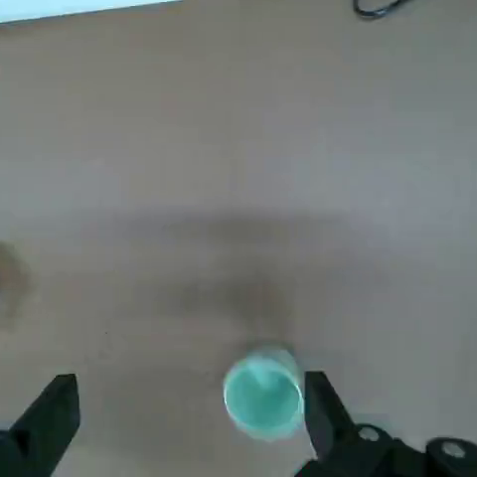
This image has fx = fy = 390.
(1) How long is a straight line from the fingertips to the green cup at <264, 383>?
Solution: 31.5 centimetres, roughly.
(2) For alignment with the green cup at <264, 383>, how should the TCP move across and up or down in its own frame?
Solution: Move 6.4 centimetres right and 14.3 centimetres down.
